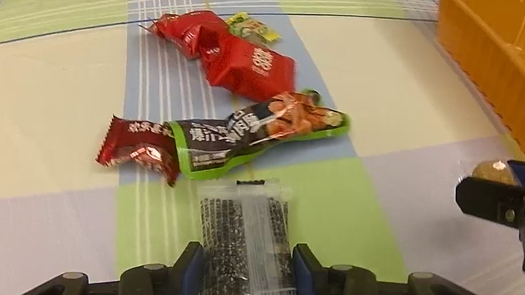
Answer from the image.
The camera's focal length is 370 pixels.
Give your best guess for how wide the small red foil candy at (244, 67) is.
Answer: 3.5 cm.
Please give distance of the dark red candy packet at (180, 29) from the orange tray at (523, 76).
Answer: 26.5 cm.
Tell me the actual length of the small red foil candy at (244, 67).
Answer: 7.1 cm.
